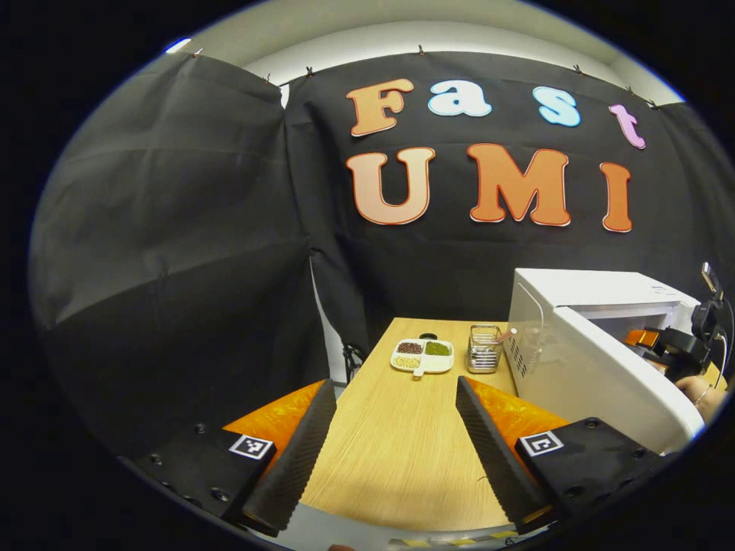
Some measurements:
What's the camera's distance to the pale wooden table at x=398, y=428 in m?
~0.366 m
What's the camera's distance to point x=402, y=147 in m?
~0.782 m
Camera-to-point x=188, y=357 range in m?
~0.494 m
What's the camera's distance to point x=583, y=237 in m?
~0.612 m
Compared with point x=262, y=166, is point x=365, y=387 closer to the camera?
Yes
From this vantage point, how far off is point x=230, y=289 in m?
~0.666 m
